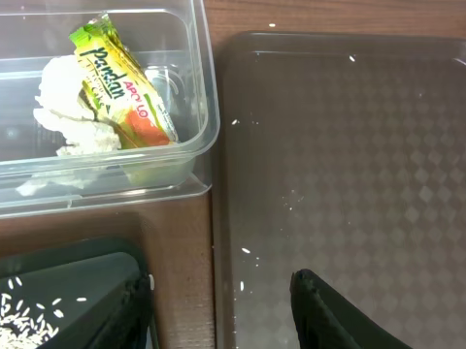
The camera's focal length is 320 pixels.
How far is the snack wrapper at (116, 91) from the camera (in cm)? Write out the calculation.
Physical size: about 5.0 cm
Edges: (93, 107), (144, 75)
Size in pixels = sqrt((144 - 93)^2 + (107 - 75)^2) = 60 px
Distance = focal length * physical size / size in pixels = 320 * 5.0 / 60 = 26.7 cm
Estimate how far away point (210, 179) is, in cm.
26.8
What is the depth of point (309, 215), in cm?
26.8
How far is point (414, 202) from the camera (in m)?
0.280
